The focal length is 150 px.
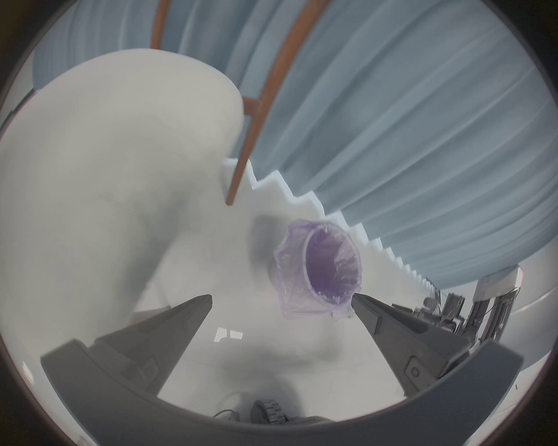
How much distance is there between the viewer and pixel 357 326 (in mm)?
621

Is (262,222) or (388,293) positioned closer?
(262,222)

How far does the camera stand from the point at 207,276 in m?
0.438

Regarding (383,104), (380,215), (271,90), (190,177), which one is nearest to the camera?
(190,177)

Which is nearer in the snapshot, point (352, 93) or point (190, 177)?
point (190, 177)

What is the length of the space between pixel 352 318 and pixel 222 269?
2.158 ft

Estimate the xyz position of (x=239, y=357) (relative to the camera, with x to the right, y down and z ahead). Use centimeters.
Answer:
(-12.5, 42.5, 37.4)

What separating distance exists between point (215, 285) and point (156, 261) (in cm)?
20.0

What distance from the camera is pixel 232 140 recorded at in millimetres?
139

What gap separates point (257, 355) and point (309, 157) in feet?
2.429

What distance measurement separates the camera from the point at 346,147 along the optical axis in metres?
0.432

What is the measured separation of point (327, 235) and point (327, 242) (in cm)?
2.9

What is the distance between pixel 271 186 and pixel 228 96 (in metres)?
0.557

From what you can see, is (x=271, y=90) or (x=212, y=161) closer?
(x=212, y=161)

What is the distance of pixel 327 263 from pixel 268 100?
1.477 feet

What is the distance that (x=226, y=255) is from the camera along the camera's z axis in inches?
19.37

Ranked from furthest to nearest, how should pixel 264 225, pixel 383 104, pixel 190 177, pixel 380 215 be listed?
pixel 380 215
pixel 264 225
pixel 383 104
pixel 190 177

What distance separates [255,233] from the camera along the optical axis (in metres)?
0.570

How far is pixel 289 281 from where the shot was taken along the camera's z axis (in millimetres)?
346

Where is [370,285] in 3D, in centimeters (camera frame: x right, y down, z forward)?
(54.3, 36.8, 77.0)

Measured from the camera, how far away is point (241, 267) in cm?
50.0

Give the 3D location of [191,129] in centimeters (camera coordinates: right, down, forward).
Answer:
(-6.3, -6.8, 8.8)

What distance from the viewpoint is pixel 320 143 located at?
0.495 meters
